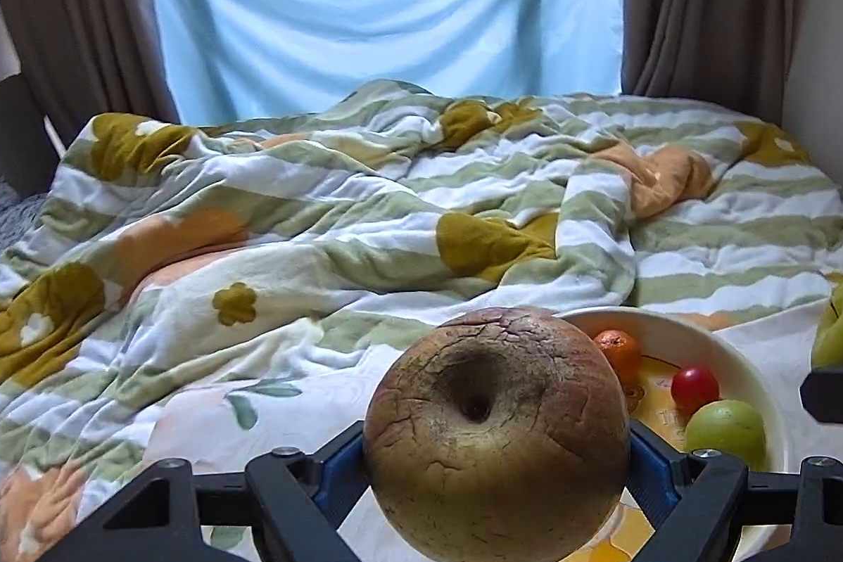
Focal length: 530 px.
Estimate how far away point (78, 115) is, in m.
1.024
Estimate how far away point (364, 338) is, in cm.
63.1
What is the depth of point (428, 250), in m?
0.697
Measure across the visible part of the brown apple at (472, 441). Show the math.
Actual size ≈ 5.5 cm
Edges: (364, 441), (629, 441)
Size in pixels = 629 − 364 = 265 px
